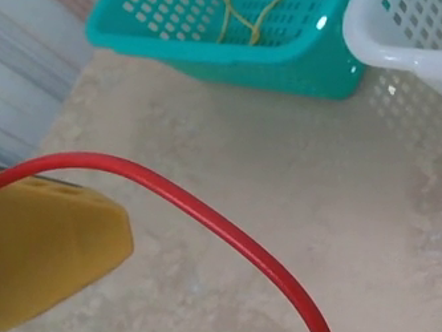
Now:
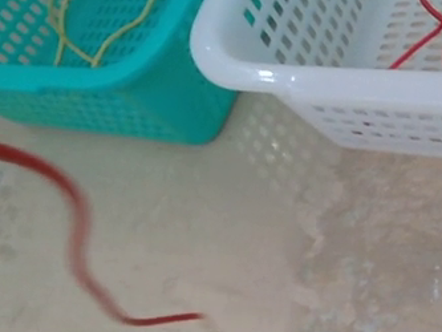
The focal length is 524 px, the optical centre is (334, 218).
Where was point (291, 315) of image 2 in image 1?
[408, 235]
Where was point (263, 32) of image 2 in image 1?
[396, 14]
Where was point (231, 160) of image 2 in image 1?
[365, 112]
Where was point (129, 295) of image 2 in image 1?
[286, 215]
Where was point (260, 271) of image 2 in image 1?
[386, 201]
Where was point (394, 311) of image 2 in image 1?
out of view
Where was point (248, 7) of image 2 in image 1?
out of view
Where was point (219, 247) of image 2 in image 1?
[354, 181]
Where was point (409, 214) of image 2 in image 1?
out of view
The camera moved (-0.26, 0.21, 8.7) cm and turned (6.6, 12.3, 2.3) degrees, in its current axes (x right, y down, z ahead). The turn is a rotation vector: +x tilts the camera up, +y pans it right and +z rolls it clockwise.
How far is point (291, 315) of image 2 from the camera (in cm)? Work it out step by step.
Match in image 1: (408, 235)
Lens distortion: small
Without the rotation = (408, 235) rotated by (-6.6, -12.3, -2.3) degrees = (297, 295)
Shift in y = 295 - 315 = -20 px
Pixels from centre = 295 - 218 = 77 px
Depth = (focal length · move down - pixels from centre · move ahead) / shift = (524 · 0.21 - 77 · 8.7) / (-20) = (110.04 - 669.9) / (-20) = -559.86 / (-20) = 28.0 cm
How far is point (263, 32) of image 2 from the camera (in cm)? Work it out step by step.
Match in image 1: (396, 14)
Lens distortion: small
Without the rotation = (396, 14) rotated by (-6.6, -12.3, -2.3) degrees = (276, 81)
Shift in y = 81 - 32 = 49 px
Pixels from centre = 81 - 218 = -137 px
Depth = (focal length · move down - pixels from centre · move ahead) / shift = (524 · 0.21 - (-137) · 8.7) / 49 = (110.04 - (-1191.9)) / 49 = 1301.94 / 49 = 26.6 cm
